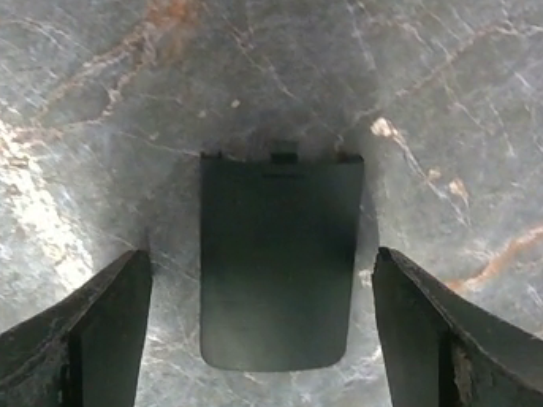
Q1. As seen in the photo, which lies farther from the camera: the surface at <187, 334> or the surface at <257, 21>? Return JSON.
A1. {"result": "surface at <187, 334>"}

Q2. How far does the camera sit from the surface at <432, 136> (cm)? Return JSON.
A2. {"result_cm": 14.8}

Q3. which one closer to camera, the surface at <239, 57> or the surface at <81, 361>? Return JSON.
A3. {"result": "surface at <81, 361>"}

